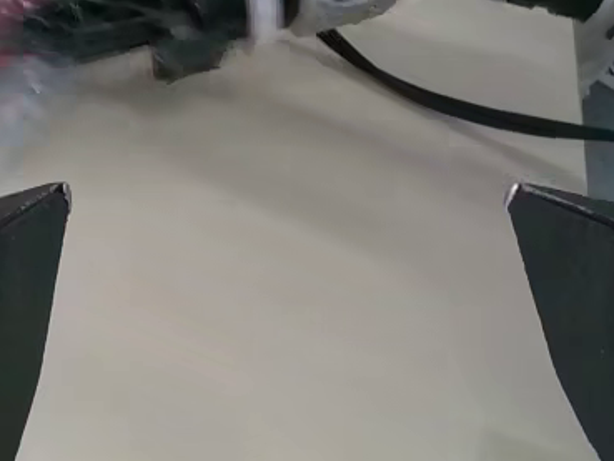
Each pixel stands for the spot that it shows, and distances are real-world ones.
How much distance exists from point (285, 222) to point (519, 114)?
158mm

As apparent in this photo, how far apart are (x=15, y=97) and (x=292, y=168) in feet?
0.420

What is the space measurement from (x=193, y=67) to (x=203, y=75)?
4.3 cm

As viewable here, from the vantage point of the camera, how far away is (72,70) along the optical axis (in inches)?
11.76

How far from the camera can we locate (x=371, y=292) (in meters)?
0.258

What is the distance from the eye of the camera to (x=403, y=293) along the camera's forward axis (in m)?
0.261

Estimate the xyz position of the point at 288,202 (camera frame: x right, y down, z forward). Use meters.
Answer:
(-0.008, -0.012, 0.278)

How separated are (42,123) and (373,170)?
150 mm

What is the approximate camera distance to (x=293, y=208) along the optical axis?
0.277 m

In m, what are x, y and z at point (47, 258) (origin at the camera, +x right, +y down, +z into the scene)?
(-0.036, 0.004, 0.089)

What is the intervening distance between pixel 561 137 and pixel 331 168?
0.137m

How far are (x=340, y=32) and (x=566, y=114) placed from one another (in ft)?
0.436

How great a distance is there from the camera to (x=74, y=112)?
0.282 meters

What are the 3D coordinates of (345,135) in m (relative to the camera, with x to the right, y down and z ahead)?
(0.017, -0.046, 0.314)

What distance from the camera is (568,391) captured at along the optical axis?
0.304 ft

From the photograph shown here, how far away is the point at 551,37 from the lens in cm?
43.3

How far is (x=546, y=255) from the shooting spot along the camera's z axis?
9.8 cm

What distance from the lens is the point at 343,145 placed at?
1.016 feet
